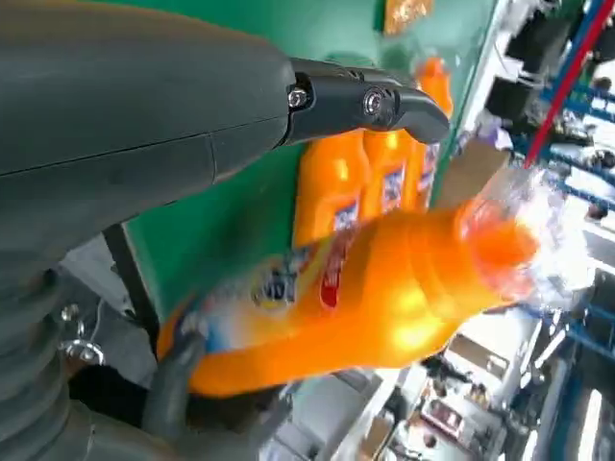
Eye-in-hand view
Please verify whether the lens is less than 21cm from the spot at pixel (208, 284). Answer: Nope
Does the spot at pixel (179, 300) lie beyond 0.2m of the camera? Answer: Yep
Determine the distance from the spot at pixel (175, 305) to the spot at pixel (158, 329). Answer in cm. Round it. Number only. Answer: 3
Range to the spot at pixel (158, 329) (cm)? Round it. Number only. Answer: 39
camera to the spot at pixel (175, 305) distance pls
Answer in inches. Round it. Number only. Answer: 15
